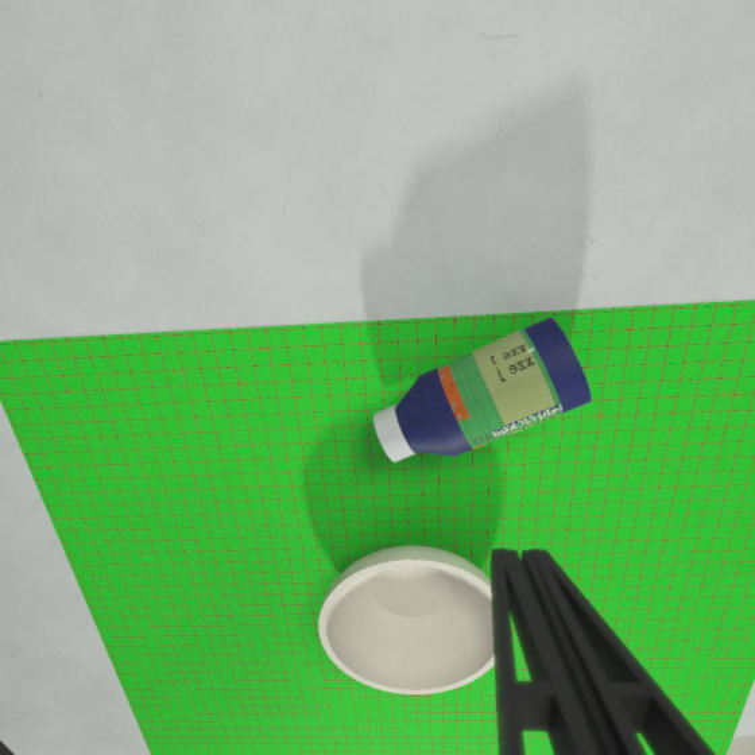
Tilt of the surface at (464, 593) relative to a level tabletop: 30 degrees
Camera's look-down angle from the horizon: 67 degrees
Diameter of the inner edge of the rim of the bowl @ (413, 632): 11.6 cm
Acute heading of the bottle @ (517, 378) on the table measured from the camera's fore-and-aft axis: 58 degrees
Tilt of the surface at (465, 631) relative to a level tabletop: 41 degrees
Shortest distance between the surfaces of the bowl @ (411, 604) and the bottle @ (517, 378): 6.5 cm
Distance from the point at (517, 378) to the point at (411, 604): 21.1 cm
